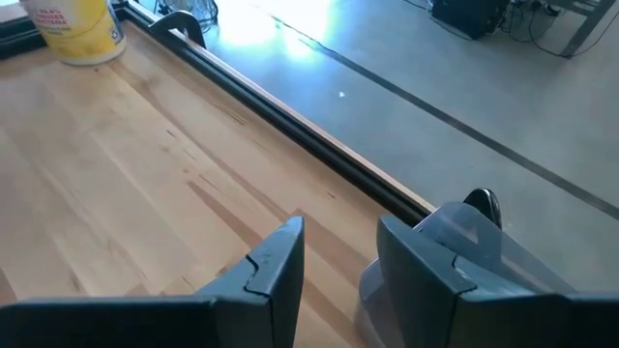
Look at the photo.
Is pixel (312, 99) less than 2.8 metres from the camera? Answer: Yes.
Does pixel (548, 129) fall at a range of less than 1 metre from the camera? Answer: No.
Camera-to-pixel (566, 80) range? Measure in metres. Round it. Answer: 2.1
